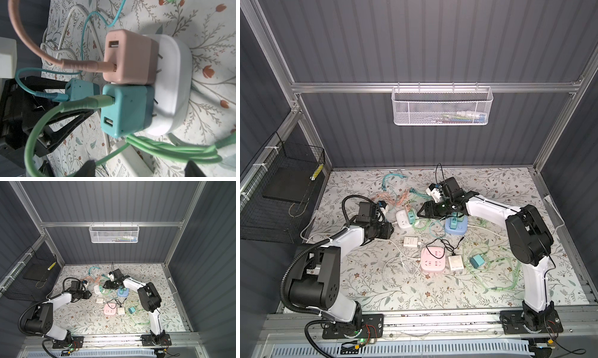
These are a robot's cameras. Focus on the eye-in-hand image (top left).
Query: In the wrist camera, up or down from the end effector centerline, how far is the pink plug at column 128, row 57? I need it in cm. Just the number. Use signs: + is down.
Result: -5.2
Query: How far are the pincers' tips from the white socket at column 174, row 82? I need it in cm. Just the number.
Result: 7.3
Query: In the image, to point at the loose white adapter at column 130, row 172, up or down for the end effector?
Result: down
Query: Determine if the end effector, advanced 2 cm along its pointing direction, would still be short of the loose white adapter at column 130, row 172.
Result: yes
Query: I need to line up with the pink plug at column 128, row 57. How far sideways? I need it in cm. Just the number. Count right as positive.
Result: -0.8
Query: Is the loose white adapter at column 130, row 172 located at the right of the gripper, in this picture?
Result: no
